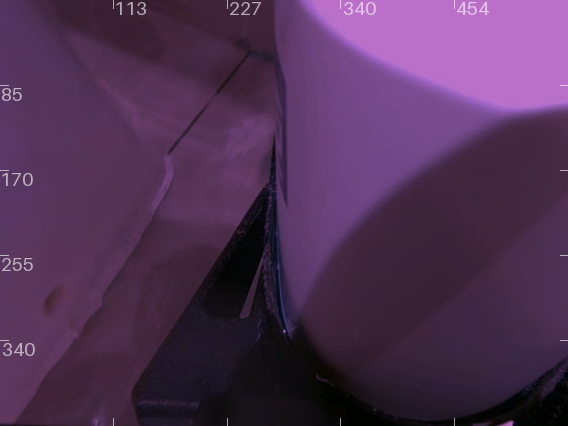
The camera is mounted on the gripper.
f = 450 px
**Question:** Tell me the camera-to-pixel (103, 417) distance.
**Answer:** about 23.7 centimeters

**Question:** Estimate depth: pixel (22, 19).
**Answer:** about 18.5 centimeters

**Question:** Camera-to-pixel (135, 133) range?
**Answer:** about 29.4 centimeters

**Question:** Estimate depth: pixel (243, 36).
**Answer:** about 42.9 centimeters

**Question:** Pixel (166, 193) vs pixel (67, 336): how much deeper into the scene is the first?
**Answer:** about 7.2 centimeters

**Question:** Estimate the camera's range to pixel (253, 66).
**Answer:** about 43.6 centimeters

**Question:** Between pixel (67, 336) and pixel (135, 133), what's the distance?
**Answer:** about 12.5 centimeters

